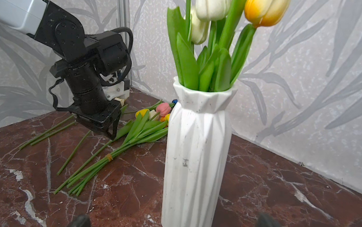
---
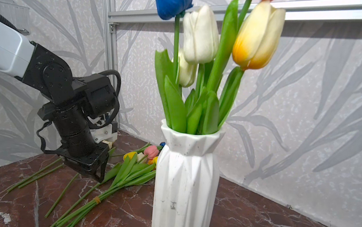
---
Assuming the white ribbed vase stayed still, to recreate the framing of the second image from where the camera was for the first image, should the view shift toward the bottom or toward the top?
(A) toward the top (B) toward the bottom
(A) toward the top
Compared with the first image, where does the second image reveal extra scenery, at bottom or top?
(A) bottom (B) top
(B) top
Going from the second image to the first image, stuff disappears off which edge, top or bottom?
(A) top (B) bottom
(A) top
